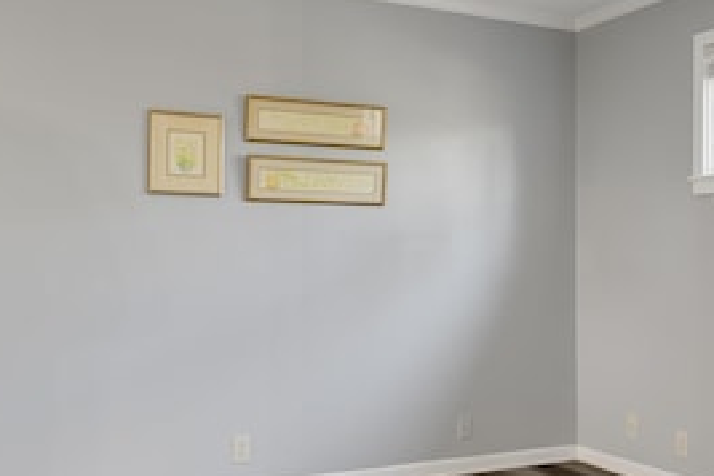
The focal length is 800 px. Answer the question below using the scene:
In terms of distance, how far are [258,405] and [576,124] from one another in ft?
8.12

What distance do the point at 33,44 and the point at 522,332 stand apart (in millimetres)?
2925

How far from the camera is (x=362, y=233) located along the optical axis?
13.7ft

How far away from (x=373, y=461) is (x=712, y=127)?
2.41 m

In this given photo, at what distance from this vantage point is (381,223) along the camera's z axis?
13.8 ft

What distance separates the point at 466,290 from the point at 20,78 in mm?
2456

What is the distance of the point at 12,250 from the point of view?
350 centimetres

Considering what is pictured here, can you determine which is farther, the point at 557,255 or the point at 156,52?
the point at 557,255

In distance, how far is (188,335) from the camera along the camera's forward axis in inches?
149

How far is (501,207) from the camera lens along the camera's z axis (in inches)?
179

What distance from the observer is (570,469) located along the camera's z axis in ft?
14.6

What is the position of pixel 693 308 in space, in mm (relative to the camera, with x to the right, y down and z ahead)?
(1683, 355, 3909)

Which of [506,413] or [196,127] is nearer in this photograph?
[196,127]

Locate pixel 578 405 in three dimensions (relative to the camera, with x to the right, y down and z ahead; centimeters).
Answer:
(132, 99, 466)

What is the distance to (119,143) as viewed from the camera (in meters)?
3.68

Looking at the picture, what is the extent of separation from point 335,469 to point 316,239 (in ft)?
3.87

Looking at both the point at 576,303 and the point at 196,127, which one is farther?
the point at 576,303

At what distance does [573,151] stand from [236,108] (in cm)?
205

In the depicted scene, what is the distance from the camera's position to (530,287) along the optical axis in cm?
459

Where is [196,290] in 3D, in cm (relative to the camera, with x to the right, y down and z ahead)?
(-75, 25, 382)

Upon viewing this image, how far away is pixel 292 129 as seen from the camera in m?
3.99
